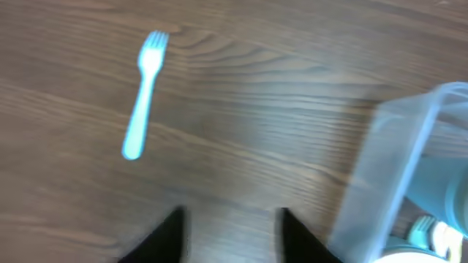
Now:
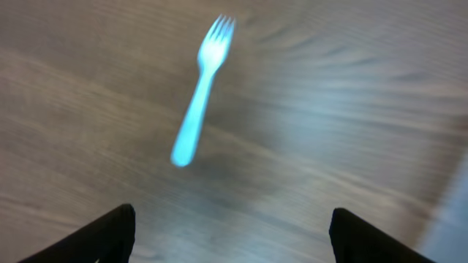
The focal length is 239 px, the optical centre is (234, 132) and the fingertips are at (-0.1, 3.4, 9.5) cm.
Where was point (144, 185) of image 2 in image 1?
[102, 180]
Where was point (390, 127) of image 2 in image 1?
[304, 111]
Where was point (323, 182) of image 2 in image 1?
[254, 162]
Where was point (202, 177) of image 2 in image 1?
[155, 169]
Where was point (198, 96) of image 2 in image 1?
[142, 97]
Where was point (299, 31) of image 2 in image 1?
[224, 36]
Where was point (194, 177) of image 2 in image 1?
[147, 169]
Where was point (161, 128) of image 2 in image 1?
[113, 127]
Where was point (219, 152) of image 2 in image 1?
[166, 145]
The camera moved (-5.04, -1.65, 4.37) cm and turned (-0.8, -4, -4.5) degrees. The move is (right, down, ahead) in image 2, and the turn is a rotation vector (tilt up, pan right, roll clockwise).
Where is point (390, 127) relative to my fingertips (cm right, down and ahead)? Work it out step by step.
Same point in image 1: (304, 111)
Lens distortion: small
Without the rotation = (304, 111) rotated by (0.8, 4, 4.5) degrees = (324, 113)
Shift in x = 324 − 390 = -66 px
Pixels from centre = 324 − 234 = 90 px
Depth = (focal length × move right − pixels from centre × move ahead) / shift = (239 × (-5.04) − 90 × 4.37) / (-66) = (-1204.56 − 393.3) / (-66) = -1597.86 / (-66) = 24.2 cm
Right of the camera ≈ 16.0 cm
Down from the camera ≈ -0.5 cm
From the fingertips = (right, down, depth) − fingertips = (16.0, -0.5, 24.2) − (-0.1, 3.4, 9.5) = (16.1, -3.9, 14.7) cm
Would closing now pinch that exact spot? no
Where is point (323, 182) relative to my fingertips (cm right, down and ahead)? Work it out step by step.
Same point in image 1: (254, 162)
Lens distortion: small
Without the rotation = (254, 162) rotated by (0.8, 4, 4.5) degrees = (269, 161)
Shift in x = 269 − 323 = -54 px
Pixels from centre = 269 − 234 = 35 px
Depth = (focal length × move right − pixels from centre × move ahead) / shift = (239 × (-5.04) − 35 × 4.37) / (-54) = (-1204.56 − 152.95) / (-54) = -1357.51 / (-54) = 25.1 cm
Right of the camera = (x − centre x) × depth / focal length = (323 − 234) × 25.1 / 239 = 9.3 cm
Down from the camera = (y − centre y) × depth / focal length = (182 − 132) × 25.1 / 239 = 5.3 cm
From the fingertips = (right, down, depth) − fingertips = (9.3, 5.3, 25.1) − (-0.1, 3.4, 9.5) = (9.4, 1.9, 15.6) cm
Would closing now pinch that exact spot? no
